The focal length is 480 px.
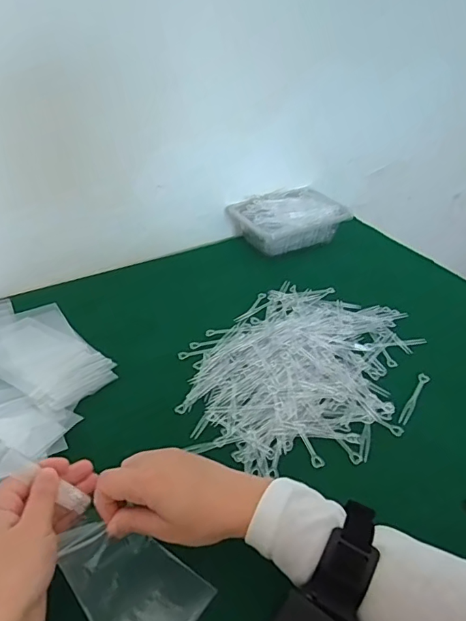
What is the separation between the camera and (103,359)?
0.571 meters

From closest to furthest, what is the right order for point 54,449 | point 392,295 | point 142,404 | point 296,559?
point 296,559 < point 54,449 < point 142,404 < point 392,295

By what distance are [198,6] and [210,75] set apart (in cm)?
9.9

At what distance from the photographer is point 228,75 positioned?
2.588 feet

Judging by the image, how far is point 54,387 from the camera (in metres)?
0.535

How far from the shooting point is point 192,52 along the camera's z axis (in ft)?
2.489

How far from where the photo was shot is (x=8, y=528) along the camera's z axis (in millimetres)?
329

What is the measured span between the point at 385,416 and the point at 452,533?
0.125m

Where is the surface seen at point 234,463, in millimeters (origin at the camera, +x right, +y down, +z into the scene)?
(1, 149, 472)

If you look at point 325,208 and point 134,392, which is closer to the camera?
point 134,392

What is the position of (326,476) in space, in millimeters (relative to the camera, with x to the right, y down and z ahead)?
(89, 159, 461)

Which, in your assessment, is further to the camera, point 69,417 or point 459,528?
point 69,417

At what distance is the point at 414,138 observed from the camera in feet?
3.343

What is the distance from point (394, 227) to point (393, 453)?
2.635 ft

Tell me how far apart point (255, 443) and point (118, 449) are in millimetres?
137

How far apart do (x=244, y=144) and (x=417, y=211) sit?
1.707 feet

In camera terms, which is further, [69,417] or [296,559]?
[69,417]

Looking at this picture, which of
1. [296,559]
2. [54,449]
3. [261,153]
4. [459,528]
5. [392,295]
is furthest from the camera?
[261,153]

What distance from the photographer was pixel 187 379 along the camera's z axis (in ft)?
1.843

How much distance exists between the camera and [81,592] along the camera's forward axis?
0.353 m

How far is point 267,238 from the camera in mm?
741

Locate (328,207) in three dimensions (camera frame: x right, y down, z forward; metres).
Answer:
(0.153, -0.166, 0.780)

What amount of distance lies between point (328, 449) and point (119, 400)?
9.00 inches
